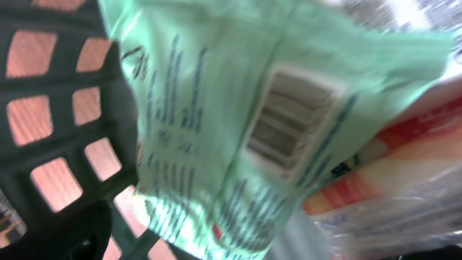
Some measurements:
- How far away from the fingertips is the pale green packet?
[A] 23 cm
[B] 9 cm
[C] 6 cm
[D] 15 cm
- [C]
- How far away from the fingertips is the barcode?
[A] 5 cm
[B] 8 cm
- [A]
